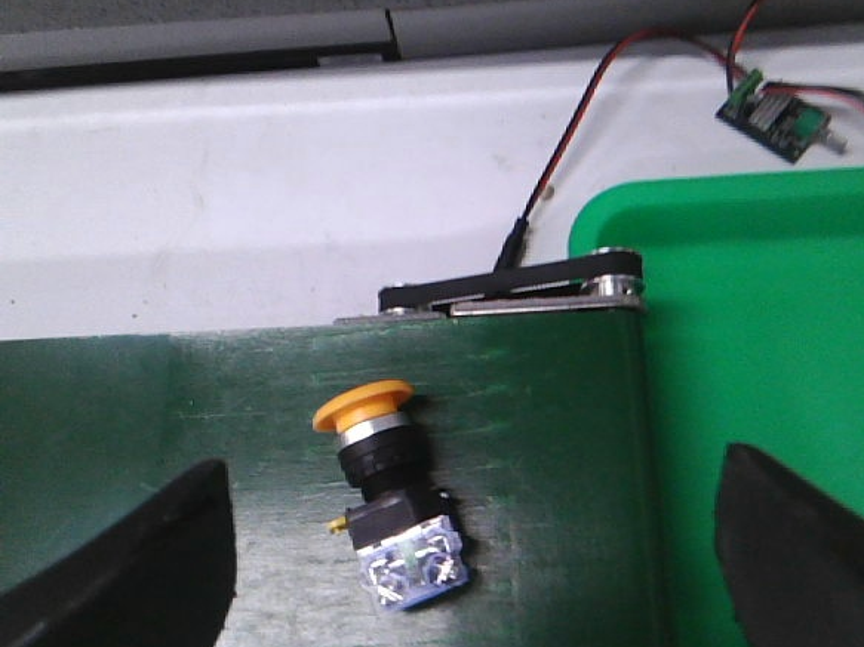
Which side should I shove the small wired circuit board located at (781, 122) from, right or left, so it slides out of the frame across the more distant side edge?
right

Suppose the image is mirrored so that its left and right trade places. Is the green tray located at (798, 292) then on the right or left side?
left

